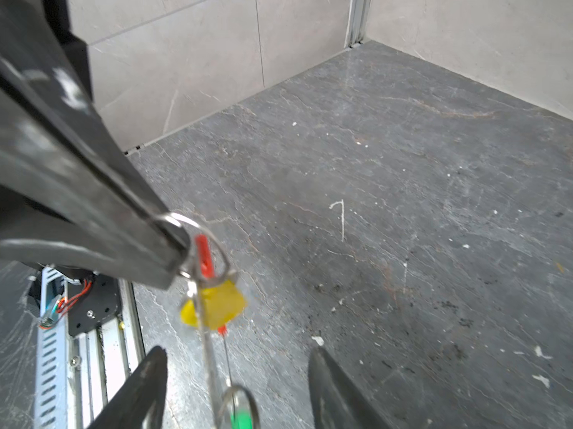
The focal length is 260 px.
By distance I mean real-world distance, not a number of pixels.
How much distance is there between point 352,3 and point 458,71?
1.018 ft

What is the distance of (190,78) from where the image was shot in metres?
0.575

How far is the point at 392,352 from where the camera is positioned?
301 mm

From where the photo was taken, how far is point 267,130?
0.528m

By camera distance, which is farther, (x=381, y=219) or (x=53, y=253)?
(x=381, y=219)

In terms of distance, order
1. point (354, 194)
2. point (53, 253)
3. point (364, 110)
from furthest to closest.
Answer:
point (364, 110) > point (354, 194) > point (53, 253)

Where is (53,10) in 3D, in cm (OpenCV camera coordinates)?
(-8.6, -7.2, 8.1)

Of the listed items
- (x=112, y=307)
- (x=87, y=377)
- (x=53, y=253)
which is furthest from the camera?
(x=112, y=307)

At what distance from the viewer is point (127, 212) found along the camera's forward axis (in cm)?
5.8

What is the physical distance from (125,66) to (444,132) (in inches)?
24.19

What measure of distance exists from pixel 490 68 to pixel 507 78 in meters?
0.034

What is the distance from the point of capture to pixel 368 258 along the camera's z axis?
0.363 m

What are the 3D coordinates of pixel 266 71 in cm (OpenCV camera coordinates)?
(-5.7, -35.5, 68.0)

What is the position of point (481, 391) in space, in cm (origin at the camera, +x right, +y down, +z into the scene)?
(17.8, 15.5, 28.5)

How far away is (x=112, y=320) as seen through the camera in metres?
0.315

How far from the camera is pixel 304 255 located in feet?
1.202

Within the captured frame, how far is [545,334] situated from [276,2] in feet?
2.258

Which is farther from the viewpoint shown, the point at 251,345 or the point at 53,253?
the point at 251,345

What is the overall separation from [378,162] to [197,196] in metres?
0.308

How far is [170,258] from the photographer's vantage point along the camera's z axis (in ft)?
0.211

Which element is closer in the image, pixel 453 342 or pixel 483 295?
pixel 453 342

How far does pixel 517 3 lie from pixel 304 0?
38.5cm

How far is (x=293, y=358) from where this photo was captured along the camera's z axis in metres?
0.295
